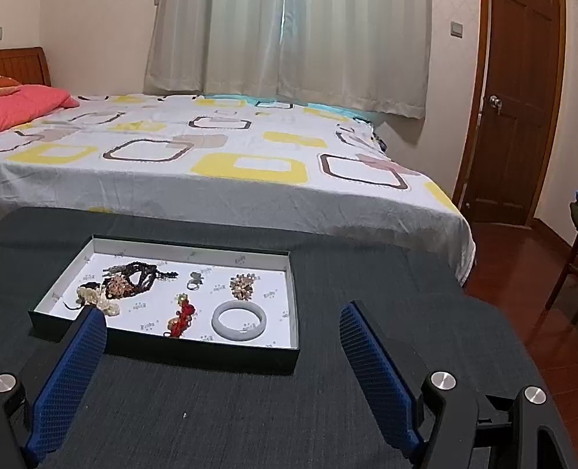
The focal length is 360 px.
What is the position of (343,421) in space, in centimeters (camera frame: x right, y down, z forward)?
(6.3, 19.2, 33.2)

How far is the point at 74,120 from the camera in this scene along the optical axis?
125.8 cm

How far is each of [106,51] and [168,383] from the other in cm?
223.2

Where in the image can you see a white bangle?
[239,321]

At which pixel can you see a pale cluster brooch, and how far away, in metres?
(241,285), 0.501 metres

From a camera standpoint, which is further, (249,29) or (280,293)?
(249,29)

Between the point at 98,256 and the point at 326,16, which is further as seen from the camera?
the point at 326,16

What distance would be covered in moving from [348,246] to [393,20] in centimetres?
166.4

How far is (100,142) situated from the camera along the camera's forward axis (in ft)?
3.089

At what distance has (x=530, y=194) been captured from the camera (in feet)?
7.351

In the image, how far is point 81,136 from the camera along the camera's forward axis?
0.995 meters

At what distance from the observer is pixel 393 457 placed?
292 millimetres

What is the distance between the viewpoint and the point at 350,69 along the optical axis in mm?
1829

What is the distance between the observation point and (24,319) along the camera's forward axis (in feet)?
1.196

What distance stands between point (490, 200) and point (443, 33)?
115.1cm

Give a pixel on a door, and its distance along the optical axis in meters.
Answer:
(516,77), 1.842 meters

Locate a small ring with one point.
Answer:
(191, 283)

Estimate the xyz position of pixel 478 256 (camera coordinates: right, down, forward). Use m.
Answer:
(1.115, 0.138, 1.867)

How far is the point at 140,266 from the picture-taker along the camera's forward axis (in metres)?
0.510

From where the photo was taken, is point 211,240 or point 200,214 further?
point 200,214

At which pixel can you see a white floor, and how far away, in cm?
(277,304), 48.8 cm

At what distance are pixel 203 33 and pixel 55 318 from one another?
1.905 meters
